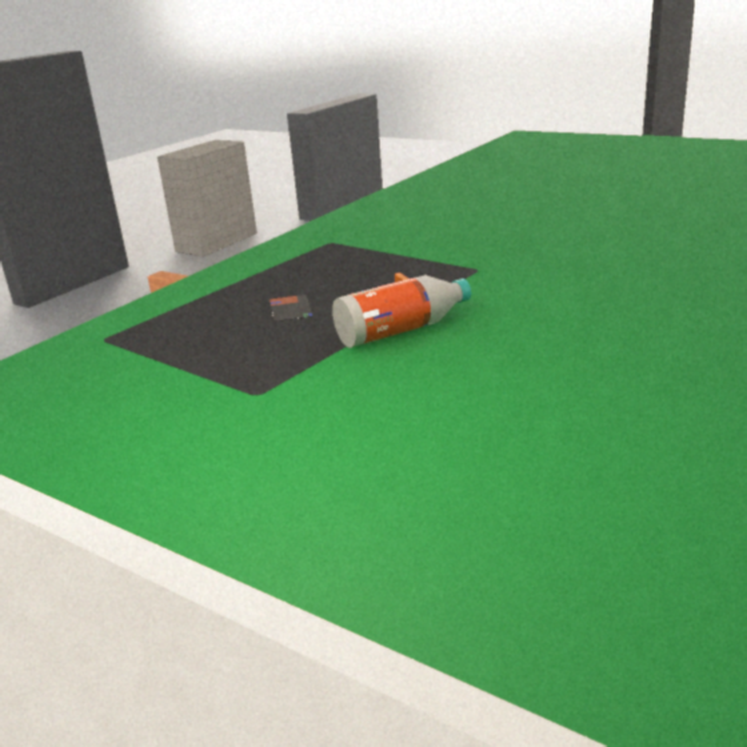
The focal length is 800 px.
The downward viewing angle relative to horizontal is 27 deg.
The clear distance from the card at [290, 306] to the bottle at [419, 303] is 9 centimeters.
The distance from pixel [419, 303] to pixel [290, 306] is 23 centimeters.
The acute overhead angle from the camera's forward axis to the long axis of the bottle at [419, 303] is 64 deg.
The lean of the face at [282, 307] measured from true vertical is 90 deg.
